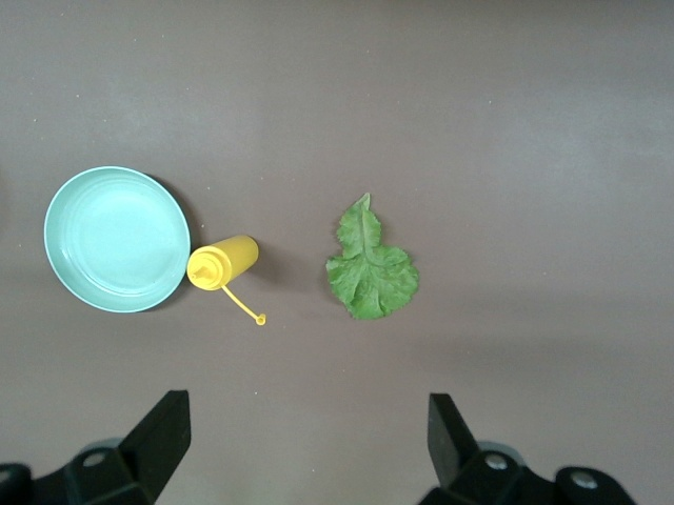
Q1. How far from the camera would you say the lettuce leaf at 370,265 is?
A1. 55.7cm.

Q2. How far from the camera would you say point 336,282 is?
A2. 55.9cm.

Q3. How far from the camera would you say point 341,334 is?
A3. 58.4cm.

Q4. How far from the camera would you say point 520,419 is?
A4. 59.8cm.

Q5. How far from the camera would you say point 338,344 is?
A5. 58.6cm.

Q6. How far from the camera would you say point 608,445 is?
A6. 60.1cm.

